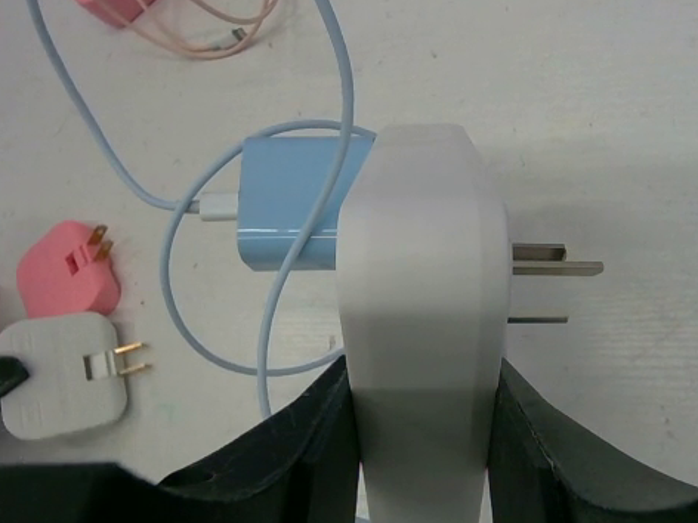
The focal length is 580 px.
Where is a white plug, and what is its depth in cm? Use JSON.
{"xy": [71, 356], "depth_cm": 31.5}
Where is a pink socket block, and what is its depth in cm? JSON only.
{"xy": [65, 272], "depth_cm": 33.9}
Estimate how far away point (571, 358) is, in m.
0.245
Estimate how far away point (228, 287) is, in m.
0.315
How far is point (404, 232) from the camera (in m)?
0.099
